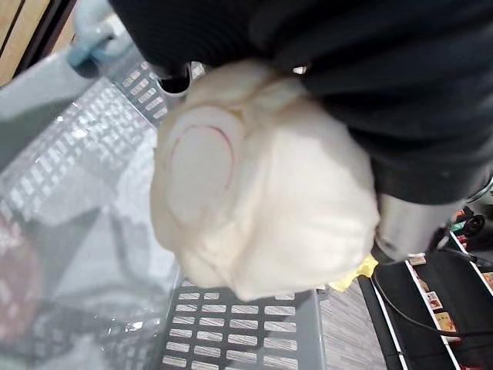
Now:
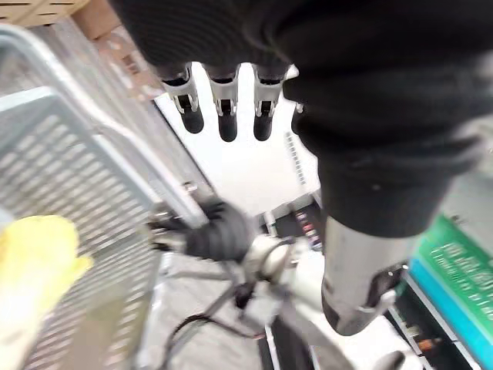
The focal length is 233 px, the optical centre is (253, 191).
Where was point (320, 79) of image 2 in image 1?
on the gripper
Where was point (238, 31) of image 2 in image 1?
on the gripper
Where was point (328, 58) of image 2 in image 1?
on the gripper
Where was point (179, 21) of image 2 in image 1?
on the gripper
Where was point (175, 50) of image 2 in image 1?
on the gripper
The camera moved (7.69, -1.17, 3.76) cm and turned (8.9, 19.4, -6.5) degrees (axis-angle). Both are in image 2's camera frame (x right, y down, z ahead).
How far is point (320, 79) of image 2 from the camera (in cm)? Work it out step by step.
In image 1: it moves with the camera, so can't triangulate
Depth ≈ 6.3 cm
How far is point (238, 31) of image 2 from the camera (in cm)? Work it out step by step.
In image 1: it moves with the camera, so can't triangulate
Depth ≈ 6.2 cm
